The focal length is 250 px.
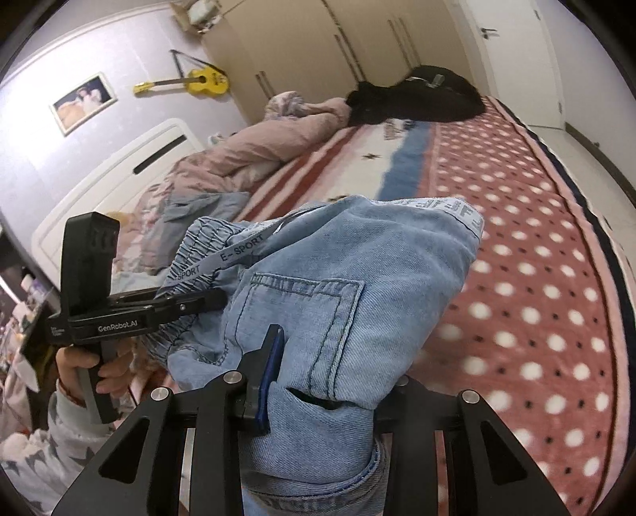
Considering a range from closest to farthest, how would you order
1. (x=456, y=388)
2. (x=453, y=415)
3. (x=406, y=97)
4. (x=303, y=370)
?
1. (x=453, y=415)
2. (x=303, y=370)
3. (x=456, y=388)
4. (x=406, y=97)

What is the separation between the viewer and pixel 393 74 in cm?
131.9

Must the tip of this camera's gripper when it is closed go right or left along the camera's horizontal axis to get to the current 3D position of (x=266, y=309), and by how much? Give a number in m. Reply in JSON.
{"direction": "left", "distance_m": 0.024}

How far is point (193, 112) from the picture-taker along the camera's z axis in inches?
65.09

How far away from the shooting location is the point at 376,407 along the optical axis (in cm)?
7.2

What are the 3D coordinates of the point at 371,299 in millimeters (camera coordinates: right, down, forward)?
(22, 11, 88)

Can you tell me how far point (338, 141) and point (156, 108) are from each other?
1.657 meters

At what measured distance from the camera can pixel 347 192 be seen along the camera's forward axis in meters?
0.505

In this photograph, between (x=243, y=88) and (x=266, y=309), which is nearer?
(x=266, y=309)

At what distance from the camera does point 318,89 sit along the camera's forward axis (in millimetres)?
1619

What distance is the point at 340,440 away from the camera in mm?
66

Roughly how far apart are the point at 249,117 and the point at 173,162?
1044 mm

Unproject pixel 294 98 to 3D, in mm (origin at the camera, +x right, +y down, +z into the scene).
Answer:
(-85, -858, 1008)

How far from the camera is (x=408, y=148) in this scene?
0.550 metres

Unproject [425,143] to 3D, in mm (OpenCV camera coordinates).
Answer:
(302, -334, 536)

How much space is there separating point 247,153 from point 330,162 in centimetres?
34.3

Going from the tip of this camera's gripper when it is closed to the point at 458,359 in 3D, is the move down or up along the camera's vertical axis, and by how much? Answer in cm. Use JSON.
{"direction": "down", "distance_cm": 4.5}

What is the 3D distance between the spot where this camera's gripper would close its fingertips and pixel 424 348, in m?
0.139

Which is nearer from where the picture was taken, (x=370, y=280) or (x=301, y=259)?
(x=370, y=280)

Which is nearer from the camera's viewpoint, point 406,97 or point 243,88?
point 406,97

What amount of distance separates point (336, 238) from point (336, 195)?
42.6 centimetres

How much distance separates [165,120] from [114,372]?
2085mm

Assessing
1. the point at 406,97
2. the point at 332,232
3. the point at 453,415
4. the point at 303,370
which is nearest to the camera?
the point at 453,415

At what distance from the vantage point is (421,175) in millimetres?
429

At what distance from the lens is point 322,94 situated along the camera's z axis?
1646 mm

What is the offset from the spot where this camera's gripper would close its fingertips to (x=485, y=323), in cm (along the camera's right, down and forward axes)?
(16.9, 1.6, 6.3)

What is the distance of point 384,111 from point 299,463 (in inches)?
41.89
